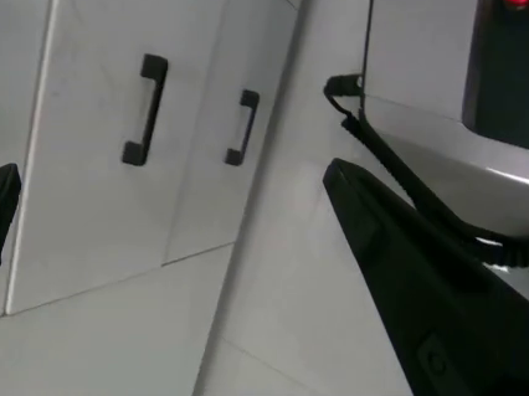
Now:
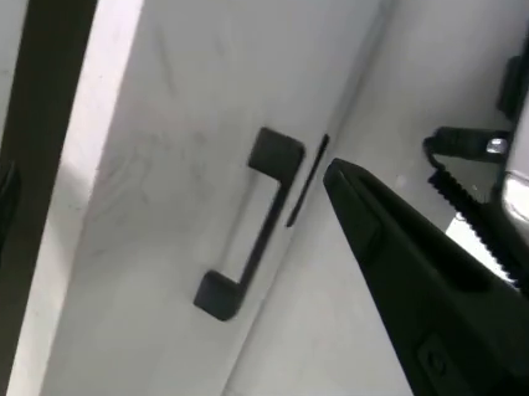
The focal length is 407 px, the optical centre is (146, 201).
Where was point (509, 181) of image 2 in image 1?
[366, 101]
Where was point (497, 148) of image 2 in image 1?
[361, 82]
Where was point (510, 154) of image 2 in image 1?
[365, 84]
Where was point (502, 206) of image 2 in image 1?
[367, 122]
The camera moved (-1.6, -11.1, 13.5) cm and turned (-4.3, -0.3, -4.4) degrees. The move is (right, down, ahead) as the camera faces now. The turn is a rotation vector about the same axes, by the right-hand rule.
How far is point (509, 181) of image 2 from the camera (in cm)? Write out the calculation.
Match in image 1: (366, 101)
Lens distortion: too large to triangulate
Estimated depth ≈ 30.2 cm
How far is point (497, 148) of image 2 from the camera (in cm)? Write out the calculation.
Match in image 1: (361, 82)
Lens distortion: too large to triangulate
Estimated depth ≈ 32.4 cm
